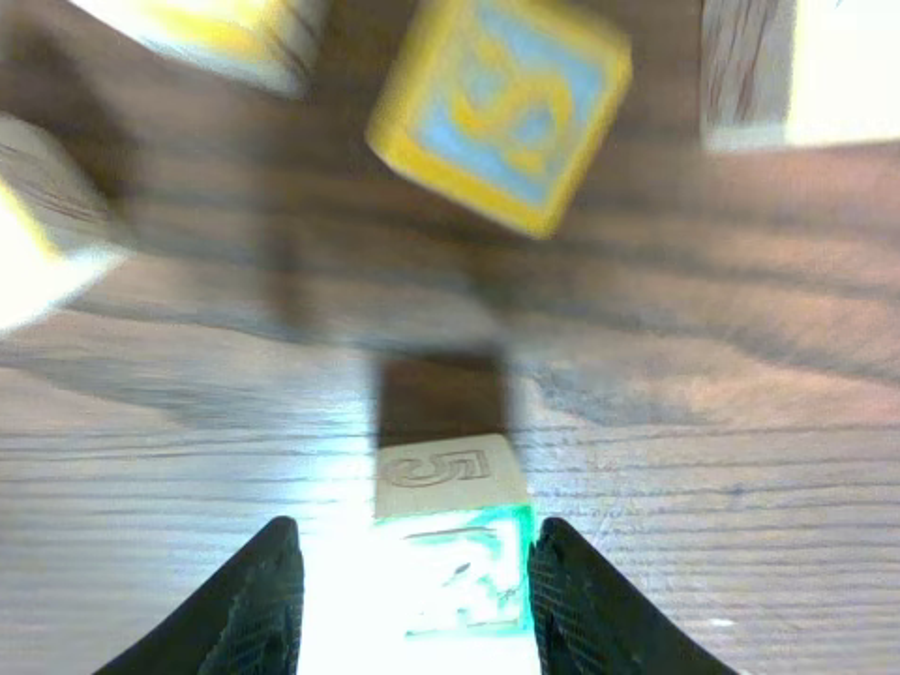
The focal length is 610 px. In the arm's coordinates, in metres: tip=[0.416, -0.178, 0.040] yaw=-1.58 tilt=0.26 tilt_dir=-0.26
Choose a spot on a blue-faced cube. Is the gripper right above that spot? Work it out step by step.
Blue-faced cube: pixel (450, 505)
Going straight down, the gripper lands at: (401, 513)
Error right in the image ≈ 0.009 m
Error up in the image ≈ 0.000 m
Image right, in the arm's axes = (cos(yaw), sin(yaw)) = (cos(-1.58), sin(-1.58)) = (-0.009, -1.000)
Image up, in the arm's axes = (-sin(yaw), cos(yaw)) = (1.000, -0.009)
Move = error right × image right + error up × image up = 0.009 × (-0.009, -1.000) + 0.000 × (1.000, -0.009) = (0.000, -0.009) m
New position = tip + move = (0.416, -0.178) + (0.000, -0.009) = (0.416, -0.187) m
Length of the move = √(0.000² + (-0.009)²) = 0.009 m
Lined up (within 0.02 m)? 0.009 < 0.02, so yes
